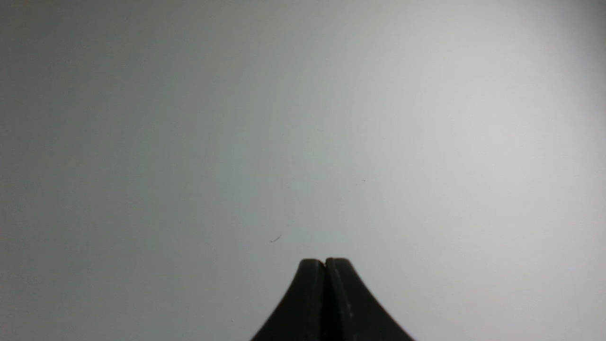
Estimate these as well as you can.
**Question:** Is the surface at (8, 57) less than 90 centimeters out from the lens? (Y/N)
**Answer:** Y

